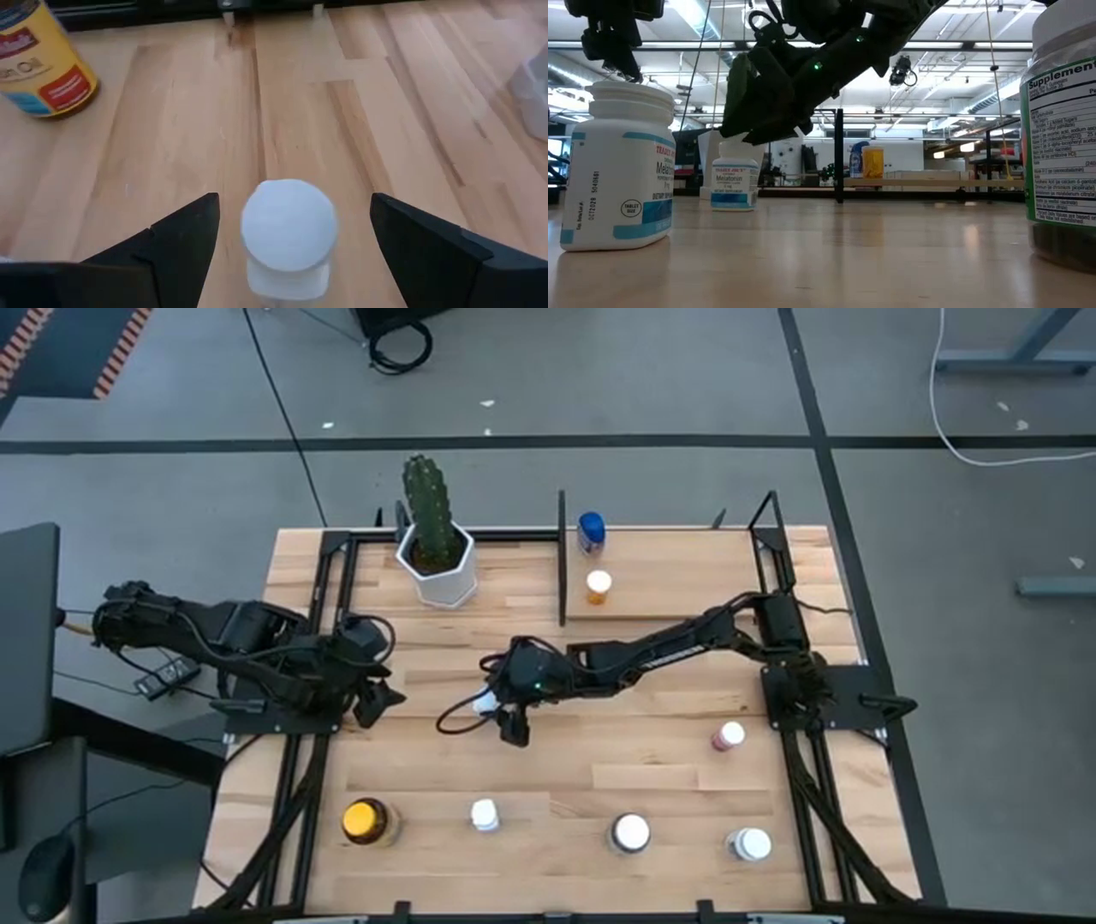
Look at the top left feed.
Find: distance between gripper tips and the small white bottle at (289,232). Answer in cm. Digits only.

1.2

